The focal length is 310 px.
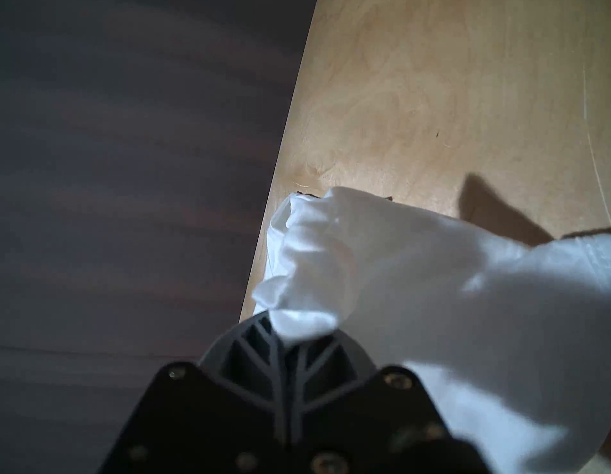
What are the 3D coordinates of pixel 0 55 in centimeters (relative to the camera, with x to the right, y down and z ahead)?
(-70.0, -41.5, 52.1)

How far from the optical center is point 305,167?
30.7cm

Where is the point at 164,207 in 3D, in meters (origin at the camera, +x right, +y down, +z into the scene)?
(-0.384, -0.078, 0.818)

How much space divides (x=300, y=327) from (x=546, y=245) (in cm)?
10.2

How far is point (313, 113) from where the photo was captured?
0.998 feet

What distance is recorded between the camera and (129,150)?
725mm

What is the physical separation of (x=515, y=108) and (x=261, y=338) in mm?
147

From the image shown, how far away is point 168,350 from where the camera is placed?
1008mm

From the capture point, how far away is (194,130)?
2.530 feet

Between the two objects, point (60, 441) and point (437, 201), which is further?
point (60, 441)

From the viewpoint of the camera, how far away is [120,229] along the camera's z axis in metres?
0.790

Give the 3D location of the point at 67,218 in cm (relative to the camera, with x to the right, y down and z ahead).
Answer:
(-61.4, -4.4, 72.4)

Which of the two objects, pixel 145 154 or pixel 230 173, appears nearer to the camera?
pixel 145 154

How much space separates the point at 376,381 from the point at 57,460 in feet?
5.365

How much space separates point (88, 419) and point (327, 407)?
1.376 m

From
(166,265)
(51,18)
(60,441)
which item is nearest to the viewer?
(51,18)

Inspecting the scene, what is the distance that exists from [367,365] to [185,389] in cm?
4.9

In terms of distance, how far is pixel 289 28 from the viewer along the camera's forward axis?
76.3 centimetres

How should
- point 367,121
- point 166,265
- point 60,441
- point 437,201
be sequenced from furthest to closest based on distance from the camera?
point 60,441 → point 166,265 → point 367,121 → point 437,201

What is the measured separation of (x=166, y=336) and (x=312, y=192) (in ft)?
2.995

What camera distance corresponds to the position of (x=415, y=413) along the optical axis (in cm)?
6.6

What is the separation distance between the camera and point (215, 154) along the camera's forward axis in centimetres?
81.9

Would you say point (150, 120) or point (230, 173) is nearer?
point (150, 120)
